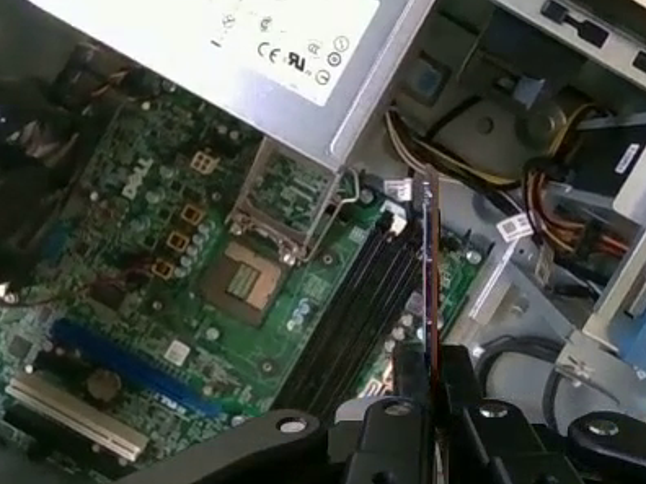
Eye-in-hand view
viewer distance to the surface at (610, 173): 9.4 inches
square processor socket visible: yes
